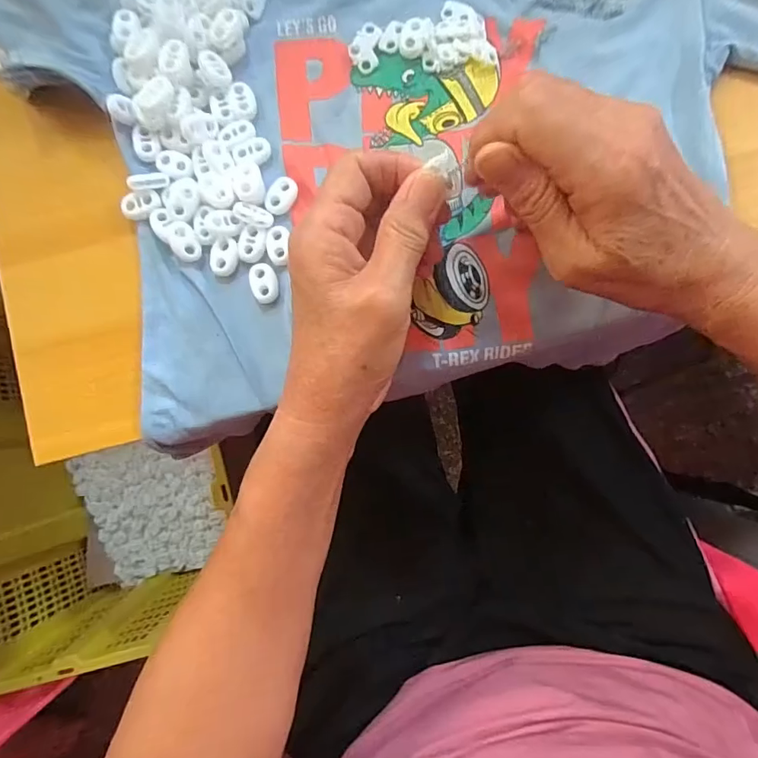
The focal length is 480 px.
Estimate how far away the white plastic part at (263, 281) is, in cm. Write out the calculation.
Edges: (263, 262), (263, 305)
Physical size ≈ 2.4 cm
Apparent size = 305 - 262 = 43 px
Depth = focal length * physical size / apparent size = 480 * 2.4 / 43 = 26.8 cm
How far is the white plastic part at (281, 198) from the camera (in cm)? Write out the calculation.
Edges: (281, 177), (281, 215)
Physical size ≈ 2.2 cm
Apparent size = 215 - 177 = 38 px
Depth = focal length * physical size / apparent size = 480 * 2.2 / 38 = 27.8 cm
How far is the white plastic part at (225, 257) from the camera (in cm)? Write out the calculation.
Edges: (224, 238), (224, 277)
Physical size ≈ 2.3 cm
Apparent size = 277 - 238 = 39 px
Depth = focal length * physical size / apparent size = 480 * 2.3 / 39 = 28.3 cm
